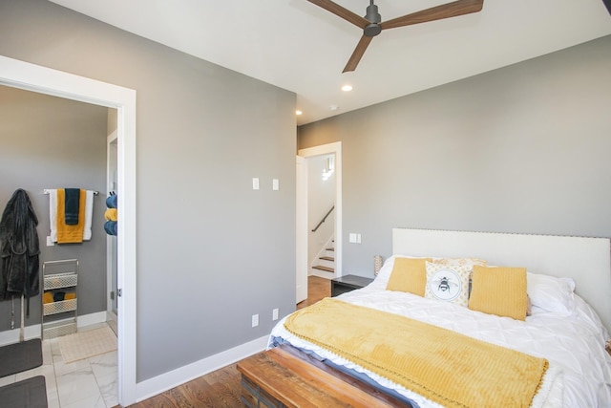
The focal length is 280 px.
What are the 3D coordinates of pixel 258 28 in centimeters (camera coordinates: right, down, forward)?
(-35, -129, 209)

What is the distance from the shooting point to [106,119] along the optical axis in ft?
12.2

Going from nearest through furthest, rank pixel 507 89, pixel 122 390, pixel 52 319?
pixel 122 390 → pixel 507 89 → pixel 52 319

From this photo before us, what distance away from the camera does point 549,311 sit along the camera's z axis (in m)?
2.06

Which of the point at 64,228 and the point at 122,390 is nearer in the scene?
the point at 122,390

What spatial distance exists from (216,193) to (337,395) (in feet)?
6.16

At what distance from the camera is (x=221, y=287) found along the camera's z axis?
8.68 feet

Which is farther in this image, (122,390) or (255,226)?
(255,226)

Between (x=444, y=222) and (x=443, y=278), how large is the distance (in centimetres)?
86

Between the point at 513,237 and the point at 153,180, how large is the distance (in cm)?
313

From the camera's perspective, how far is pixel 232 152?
108 inches

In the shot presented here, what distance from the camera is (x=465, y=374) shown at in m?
1.27

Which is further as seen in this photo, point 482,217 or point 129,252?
point 482,217

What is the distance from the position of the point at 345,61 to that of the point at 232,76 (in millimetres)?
1078

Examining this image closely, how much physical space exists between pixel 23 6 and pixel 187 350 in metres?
2.66

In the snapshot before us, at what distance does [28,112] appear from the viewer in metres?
3.16

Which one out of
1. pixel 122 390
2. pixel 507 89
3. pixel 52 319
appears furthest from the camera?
pixel 52 319

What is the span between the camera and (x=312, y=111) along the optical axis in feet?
12.7

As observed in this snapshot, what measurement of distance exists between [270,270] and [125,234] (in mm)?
1436

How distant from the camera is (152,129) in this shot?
7.38ft

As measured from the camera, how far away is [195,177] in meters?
2.48

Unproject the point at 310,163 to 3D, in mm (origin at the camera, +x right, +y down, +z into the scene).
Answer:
(121, -923, 6535)

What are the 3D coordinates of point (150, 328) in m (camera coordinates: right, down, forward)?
(-1.21, 0.97, 2.22)
